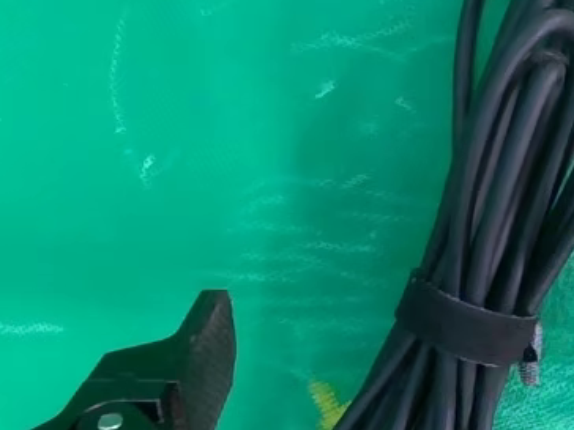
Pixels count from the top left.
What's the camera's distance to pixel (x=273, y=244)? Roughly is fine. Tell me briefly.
About 171 mm.
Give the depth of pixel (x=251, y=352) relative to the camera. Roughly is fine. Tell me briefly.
About 176 mm from the camera.
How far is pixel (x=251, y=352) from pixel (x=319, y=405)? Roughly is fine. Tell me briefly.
roughly 22 mm
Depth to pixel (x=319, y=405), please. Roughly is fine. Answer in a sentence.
Pixel (x=319, y=405) sits about 173 mm away.
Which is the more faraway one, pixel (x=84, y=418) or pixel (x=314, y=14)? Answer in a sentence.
It's pixel (x=314, y=14).
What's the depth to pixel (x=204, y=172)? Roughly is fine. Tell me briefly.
Somewhere near 173 mm.
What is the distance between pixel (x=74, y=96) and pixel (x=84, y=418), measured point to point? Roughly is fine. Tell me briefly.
Estimated: 92 mm.
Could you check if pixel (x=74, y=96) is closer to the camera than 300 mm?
yes
